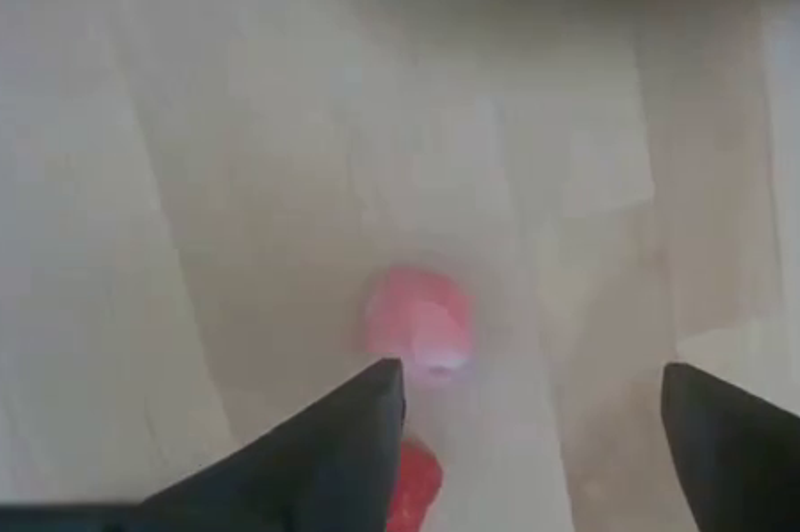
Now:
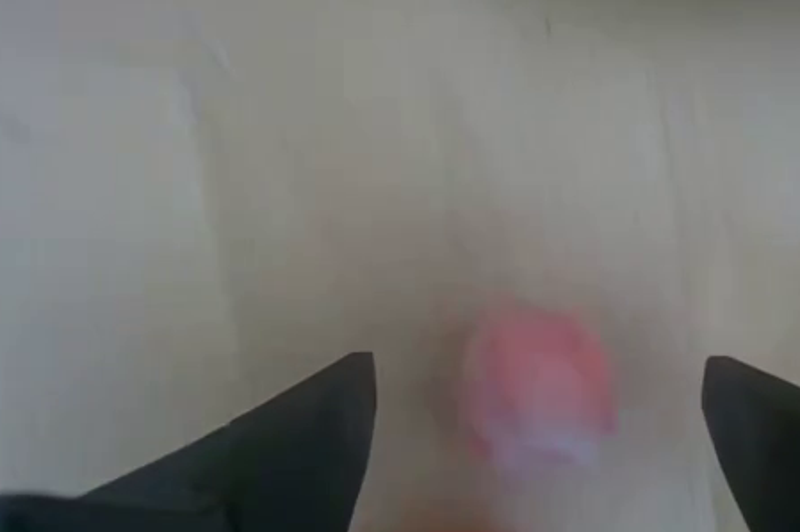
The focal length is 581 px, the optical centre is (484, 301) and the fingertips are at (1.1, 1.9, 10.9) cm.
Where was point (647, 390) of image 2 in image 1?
[502, 325]
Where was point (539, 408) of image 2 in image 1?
[429, 339]
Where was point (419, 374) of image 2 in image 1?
[336, 319]
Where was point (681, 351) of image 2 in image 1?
[524, 296]
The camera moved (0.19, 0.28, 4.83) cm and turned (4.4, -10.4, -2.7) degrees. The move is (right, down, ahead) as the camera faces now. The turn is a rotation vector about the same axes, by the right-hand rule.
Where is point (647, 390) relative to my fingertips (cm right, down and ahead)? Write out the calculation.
Match in image 1: (502, 325)
Lens distortion: small
Without the rotation = (502, 325) rotated by (-4.4, 10.4, 2.7) degrees = (608, 374)
Parallax in x = 608 - 647 = -39 px
Pixels from centre = 608 - 484 = 124 px
Depth = (focal length × move right - pixels from centre × move ahead) / parallax = (581 × 0.19 - 124 × 4.83) / (-39) = (110.39 - 598.92) / (-39) = -488.53 / (-39) = 12.5 cm
Right of the camera = (x - centre x) × depth / focal length = (647 - 484) × 12.5 / 581 = 3.5 cm
Down from the camera = (y - centre y) × depth / focal length = (390 - 301) × 12.5 / 581 = 1.9 cm
Offset = (right, down, depth) - fingertips = (3.5, 1.9, 12.5) - (1.1, 1.9, 10.9) = (2.4, 0.0, 1.6) cm
Between the fingers? maybe
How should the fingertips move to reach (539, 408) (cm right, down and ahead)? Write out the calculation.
Match in image 1: (429, 339)
Lens distortion: small
Without the rotation = (429, 339) rotated by (-4.4, 10.4, 2.7) degrees = (532, 384)
Parallax in y = 384 - 408 = -24 px
Pixels from centre = 384 - 301 = 83 px
Depth = (focal length × move down - pixels from centre × move ahead) / parallax = (581 × 0.28 - 83 × 4.83) / (-24) = (162.68 - 400.89) / (-24) = -238.21 / (-24) = 9.9 cm
Right of the camera = (x - centre x) × depth / focal length = (539 - 484) × 9.9 / 581 = 0.9 cm
Down from the camera = (y - centre y) × depth / focal length = (408 - 301) × 9.9 / 581 = 1.8 cm
Offset = (right, down, depth) - fingertips = (0.9, 1.8, 9.9) - (1.1, 1.9, 10.9) = (-0.2, -0.1, -1.0) cm
Between the fingers? yes
